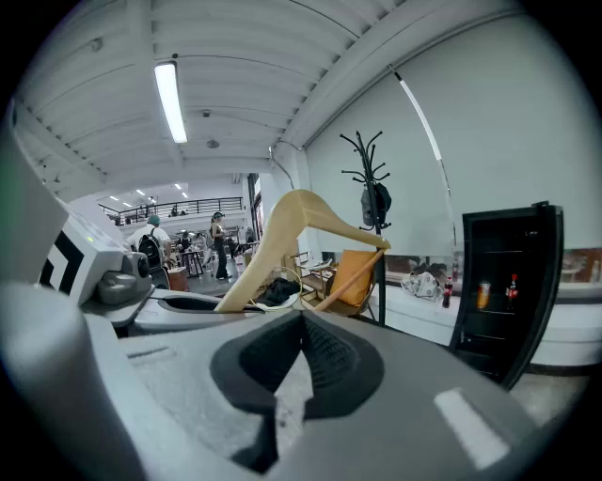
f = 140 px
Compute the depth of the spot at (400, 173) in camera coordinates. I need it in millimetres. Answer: It's about 1051 millimetres away.
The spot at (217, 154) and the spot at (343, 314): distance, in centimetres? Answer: Estimated: 346.6 centimetres.
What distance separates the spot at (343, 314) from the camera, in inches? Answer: The camera is 41.4 inches from the spot at (343, 314).
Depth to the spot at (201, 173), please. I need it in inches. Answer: Somewhere near 96.4 inches.
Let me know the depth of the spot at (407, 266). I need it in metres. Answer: Roughly 1.333 metres.
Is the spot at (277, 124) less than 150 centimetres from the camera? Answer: No.
